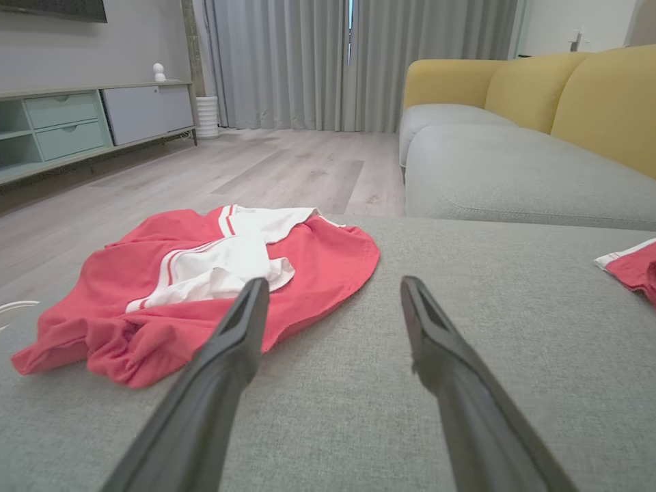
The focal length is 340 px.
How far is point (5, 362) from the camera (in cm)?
24.1
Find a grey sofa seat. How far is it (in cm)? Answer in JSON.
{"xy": [488, 173], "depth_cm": 72.5}
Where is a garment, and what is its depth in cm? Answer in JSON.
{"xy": [139, 313], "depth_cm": 23.5}
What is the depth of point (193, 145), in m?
2.830
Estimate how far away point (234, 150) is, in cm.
264.8
